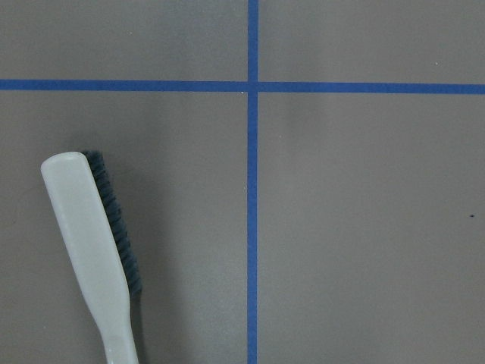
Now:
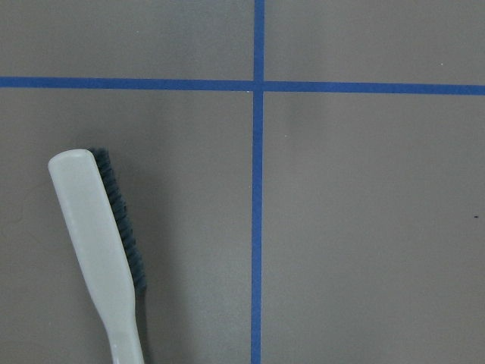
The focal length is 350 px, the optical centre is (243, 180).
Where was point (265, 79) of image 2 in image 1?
[259, 79]
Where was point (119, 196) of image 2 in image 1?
[113, 198]
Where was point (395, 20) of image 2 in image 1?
[389, 19]
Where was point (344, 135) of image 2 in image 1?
[339, 135]
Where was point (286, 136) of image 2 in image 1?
[280, 137]
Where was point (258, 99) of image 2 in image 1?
[253, 100]
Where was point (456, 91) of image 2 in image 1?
[451, 90]
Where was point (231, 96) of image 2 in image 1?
[225, 97]
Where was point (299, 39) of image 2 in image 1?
[293, 39]
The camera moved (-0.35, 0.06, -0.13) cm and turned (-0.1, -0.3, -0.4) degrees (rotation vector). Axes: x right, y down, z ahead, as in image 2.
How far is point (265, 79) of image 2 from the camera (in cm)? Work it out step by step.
Same point in image 1: (259, 79)
Lens distortion: small
Corrected for the turn = (259, 79) rotated by (0.1, 0.3, 0.4) degrees = (262, 78)
Shift in x = 262 - 265 = -3 px, too small to triangulate
Depth ≈ 34.5 cm
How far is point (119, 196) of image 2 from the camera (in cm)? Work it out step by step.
Same point in image 1: (113, 198)
Lens distortion: small
Corrected for the turn = (113, 198) rotated by (0.1, 0.3, 0.4) degrees = (115, 196)
Shift in x = 115 - 119 = -4 px, too small to triangulate
Depth ≈ 34.0 cm
